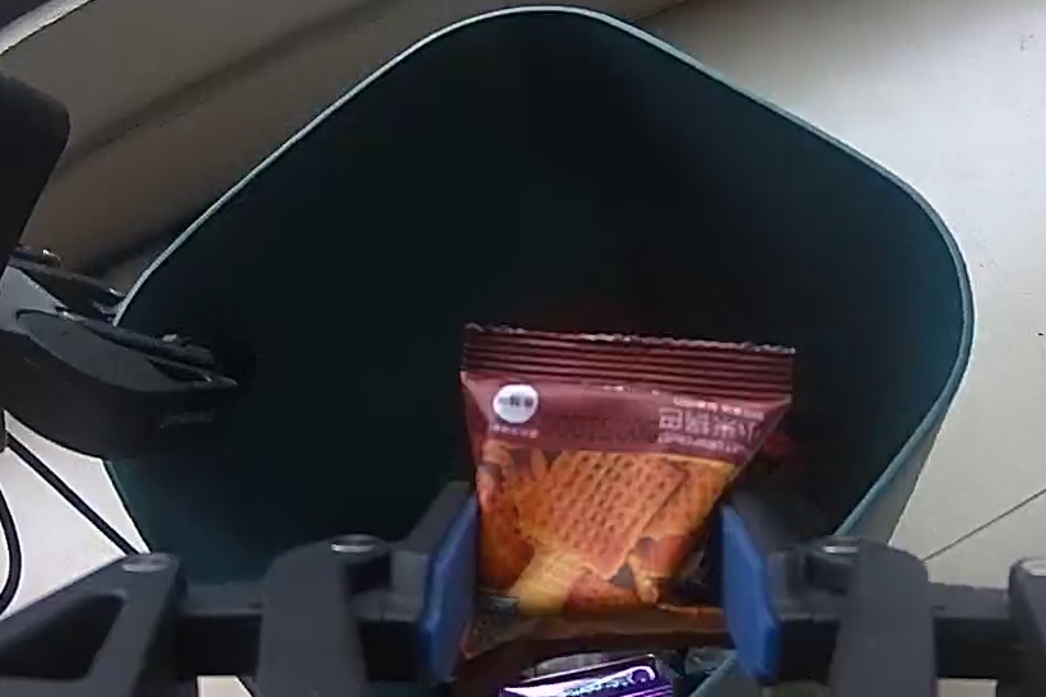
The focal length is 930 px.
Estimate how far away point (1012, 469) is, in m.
0.47
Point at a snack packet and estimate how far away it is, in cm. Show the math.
Location: (610, 446)
Edge pixels: (612, 613), (629, 337)
Span in the image = √((629 − 612)² + (613 − 337)²) = 277 px
Actual span ≈ 4.1 cm
Depth = focal length × actual span ÷ span in the image = 930 × 4.1 ÷ 277 = 13.8 cm
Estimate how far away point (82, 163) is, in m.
0.55
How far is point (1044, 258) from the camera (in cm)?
53.0
